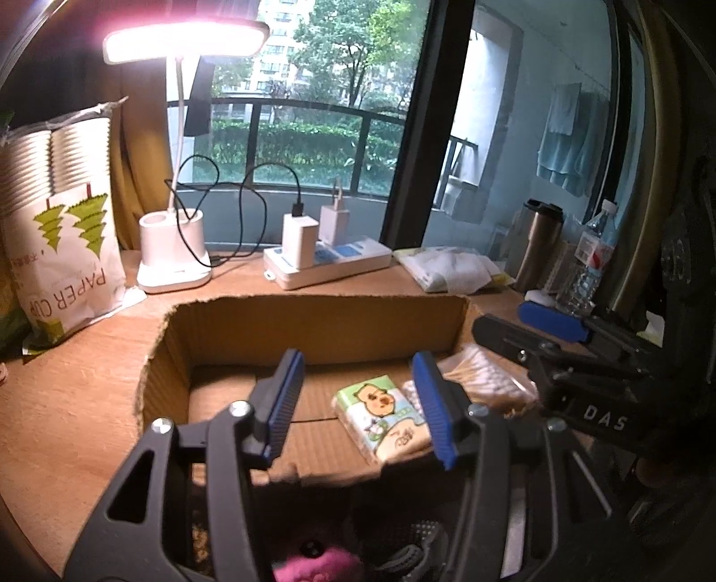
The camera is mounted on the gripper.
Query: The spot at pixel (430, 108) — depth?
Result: Around 16.2 inches.
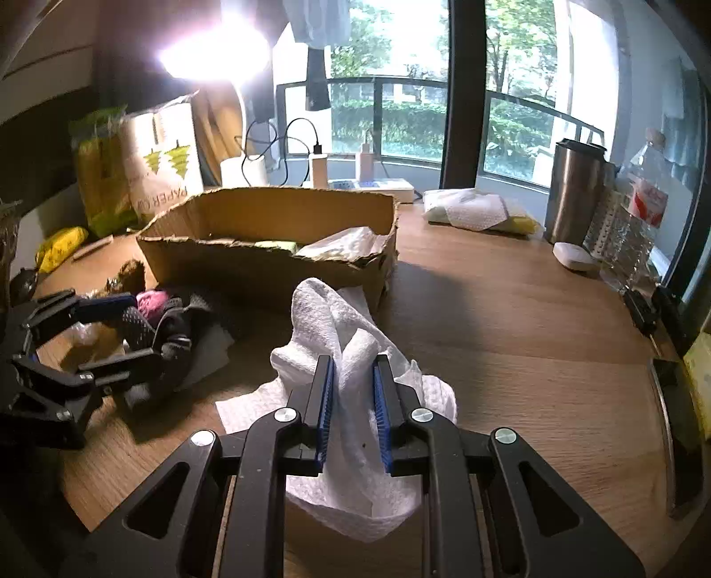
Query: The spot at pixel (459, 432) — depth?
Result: Around 2.6 inches.
